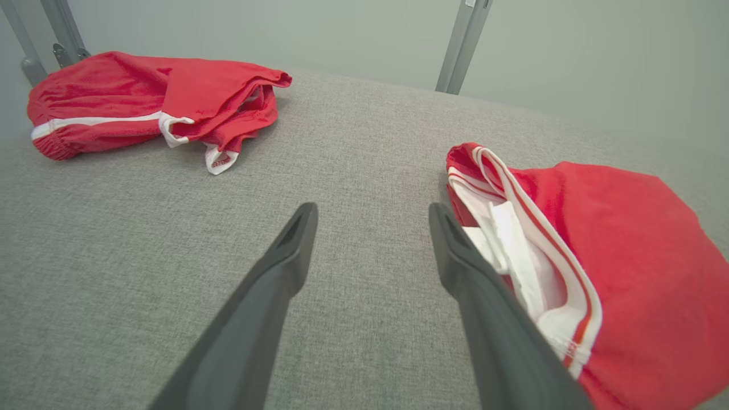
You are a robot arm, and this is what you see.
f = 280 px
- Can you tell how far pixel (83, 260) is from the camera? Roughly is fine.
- That's 6 inches.
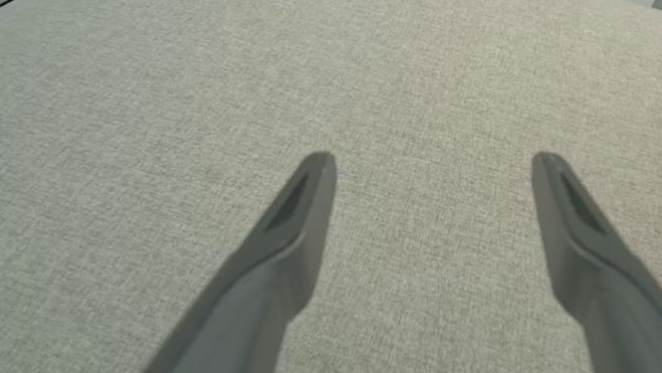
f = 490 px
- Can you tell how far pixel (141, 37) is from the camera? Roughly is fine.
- That's 11 inches.
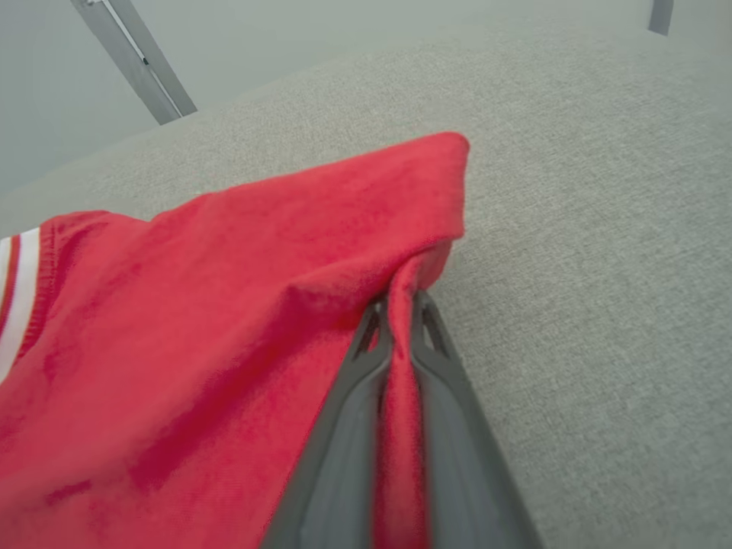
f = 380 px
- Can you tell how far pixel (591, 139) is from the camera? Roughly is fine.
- That's 8 inches.
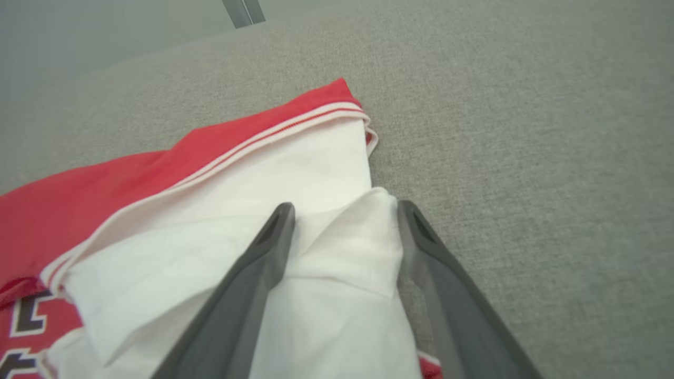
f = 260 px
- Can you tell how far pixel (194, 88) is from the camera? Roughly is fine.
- That's 8 inches.
